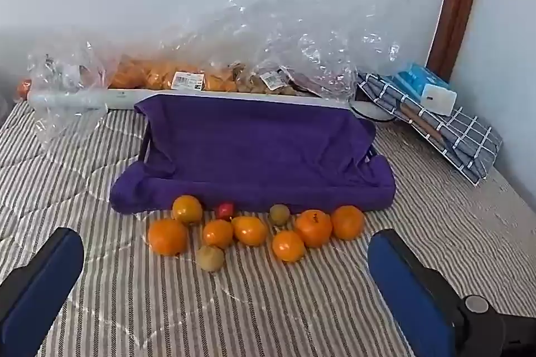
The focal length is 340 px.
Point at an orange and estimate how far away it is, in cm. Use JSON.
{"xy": [314, 225], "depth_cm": 34.9}
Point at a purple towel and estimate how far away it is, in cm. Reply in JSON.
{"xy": [252, 155], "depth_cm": 48.8}
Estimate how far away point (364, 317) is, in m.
0.286
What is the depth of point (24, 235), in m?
0.327
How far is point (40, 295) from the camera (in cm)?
7.6
